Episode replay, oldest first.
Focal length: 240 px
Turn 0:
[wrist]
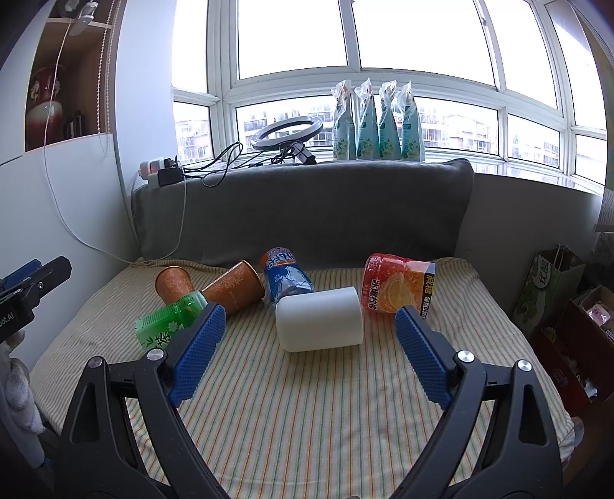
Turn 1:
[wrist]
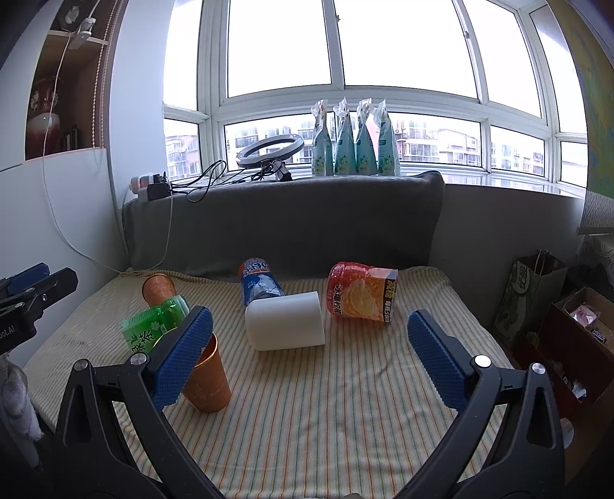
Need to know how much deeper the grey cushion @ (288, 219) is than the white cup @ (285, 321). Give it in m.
0.23 m
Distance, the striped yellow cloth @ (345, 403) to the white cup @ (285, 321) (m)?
0.12 m
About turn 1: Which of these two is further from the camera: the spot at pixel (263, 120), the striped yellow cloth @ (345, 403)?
the spot at pixel (263, 120)
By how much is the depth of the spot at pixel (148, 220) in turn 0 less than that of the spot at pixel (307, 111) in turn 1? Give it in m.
0.57 m
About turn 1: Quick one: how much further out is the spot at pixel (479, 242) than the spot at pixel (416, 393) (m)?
0.27 m
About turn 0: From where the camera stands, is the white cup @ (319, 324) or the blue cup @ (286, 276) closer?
the white cup
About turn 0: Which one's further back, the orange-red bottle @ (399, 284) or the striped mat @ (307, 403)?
the orange-red bottle
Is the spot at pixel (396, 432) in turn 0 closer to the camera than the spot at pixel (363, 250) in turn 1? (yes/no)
yes
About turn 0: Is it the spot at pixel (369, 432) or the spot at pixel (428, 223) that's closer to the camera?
the spot at pixel (369, 432)
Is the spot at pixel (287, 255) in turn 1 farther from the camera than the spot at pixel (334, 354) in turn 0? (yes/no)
yes
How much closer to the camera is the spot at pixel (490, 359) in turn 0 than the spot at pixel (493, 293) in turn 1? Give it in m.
0.31 m
